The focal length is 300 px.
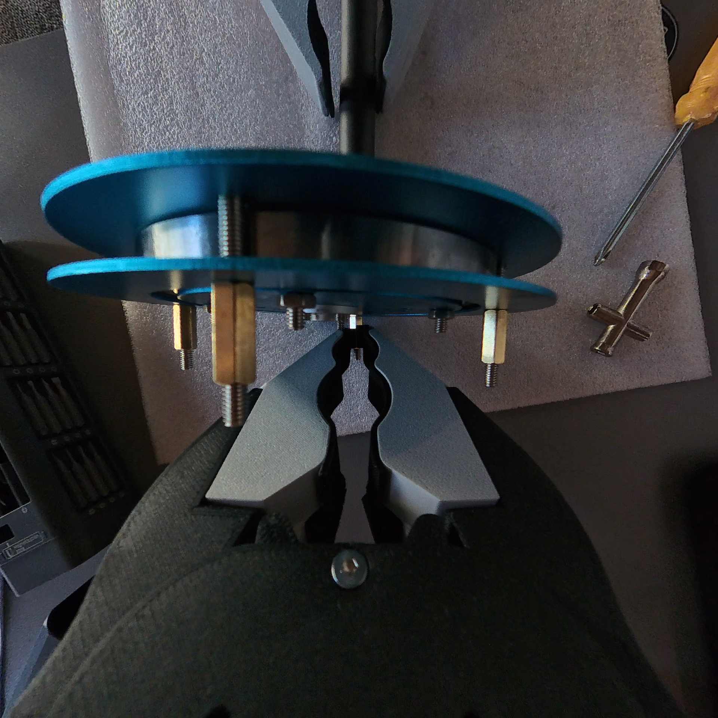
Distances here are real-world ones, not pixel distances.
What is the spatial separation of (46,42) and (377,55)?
0.177 meters

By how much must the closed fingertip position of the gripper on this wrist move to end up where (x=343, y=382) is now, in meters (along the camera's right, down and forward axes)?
(-0.007, 0.027, 0.002)

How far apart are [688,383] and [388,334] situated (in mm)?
150

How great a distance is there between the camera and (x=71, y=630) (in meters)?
0.047

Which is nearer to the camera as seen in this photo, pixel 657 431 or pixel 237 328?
pixel 237 328

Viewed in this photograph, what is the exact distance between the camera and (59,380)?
0.506 feet

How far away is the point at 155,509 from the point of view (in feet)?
0.207

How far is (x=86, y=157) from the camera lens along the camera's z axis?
0.518ft

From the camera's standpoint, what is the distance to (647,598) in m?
0.154

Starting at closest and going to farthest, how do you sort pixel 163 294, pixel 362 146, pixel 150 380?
1. pixel 163 294
2. pixel 362 146
3. pixel 150 380

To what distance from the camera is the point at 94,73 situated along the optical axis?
0.152 metres

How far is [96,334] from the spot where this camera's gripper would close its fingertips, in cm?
14.1

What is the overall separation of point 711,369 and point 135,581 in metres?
0.234

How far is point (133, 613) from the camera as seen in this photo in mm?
46

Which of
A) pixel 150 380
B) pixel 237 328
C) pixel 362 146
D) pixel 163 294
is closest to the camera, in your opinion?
pixel 237 328

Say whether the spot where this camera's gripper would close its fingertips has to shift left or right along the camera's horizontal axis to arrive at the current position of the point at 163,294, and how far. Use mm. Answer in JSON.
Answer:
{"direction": "left", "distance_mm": 48}

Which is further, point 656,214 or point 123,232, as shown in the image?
point 656,214

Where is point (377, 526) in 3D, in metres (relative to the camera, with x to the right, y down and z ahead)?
(0.010, 0.087, 0.157)

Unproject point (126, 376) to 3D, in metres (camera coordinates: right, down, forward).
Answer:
(-0.125, 0.009, 0.162)

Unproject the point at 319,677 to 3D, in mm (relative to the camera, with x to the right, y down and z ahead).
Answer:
(-5, 42, 40)

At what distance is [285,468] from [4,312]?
0.580 feet

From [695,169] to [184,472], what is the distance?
244mm

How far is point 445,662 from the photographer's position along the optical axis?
4.1cm

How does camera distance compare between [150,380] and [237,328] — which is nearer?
[237,328]

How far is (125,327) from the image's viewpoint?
0.161 metres

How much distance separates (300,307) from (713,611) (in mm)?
238

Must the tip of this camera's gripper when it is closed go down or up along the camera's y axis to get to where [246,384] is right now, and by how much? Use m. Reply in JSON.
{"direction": "down", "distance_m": 0.019}
